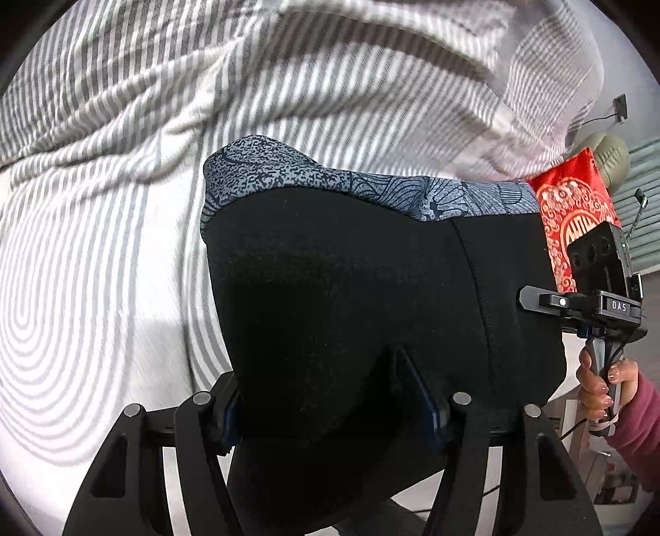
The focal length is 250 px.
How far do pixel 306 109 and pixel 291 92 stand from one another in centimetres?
2.5

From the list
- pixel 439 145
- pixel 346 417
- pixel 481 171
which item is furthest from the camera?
pixel 481 171

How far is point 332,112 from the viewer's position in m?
0.218

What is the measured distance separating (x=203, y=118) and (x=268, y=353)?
0.220 meters

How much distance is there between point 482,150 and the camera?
307mm

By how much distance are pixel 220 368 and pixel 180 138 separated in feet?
0.701

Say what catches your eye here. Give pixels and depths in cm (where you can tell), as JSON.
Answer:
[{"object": "red patterned cushion", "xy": [578, 206]}, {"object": "pants", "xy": [355, 297], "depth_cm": 11.6}, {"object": "grey-and-white striped bedsheet", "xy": [124, 206], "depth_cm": 18.1}, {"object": "grey-blue patterned waistband", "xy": [371, 182]}]

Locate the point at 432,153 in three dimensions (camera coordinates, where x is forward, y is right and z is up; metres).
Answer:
(0.301, 0.138, 0.171)

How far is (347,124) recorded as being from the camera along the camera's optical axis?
9.23 inches

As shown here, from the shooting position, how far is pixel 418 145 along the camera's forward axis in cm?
28.2

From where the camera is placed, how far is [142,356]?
161 millimetres

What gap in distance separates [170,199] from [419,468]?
28.7 cm

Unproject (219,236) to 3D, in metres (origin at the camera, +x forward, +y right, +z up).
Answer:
(0.112, -0.053, 0.020)

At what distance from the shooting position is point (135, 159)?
168 mm

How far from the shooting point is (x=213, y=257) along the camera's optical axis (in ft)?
0.357

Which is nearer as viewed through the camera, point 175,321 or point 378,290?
point 378,290

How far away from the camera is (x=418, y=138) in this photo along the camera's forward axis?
27.0 centimetres

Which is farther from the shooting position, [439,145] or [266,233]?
[439,145]
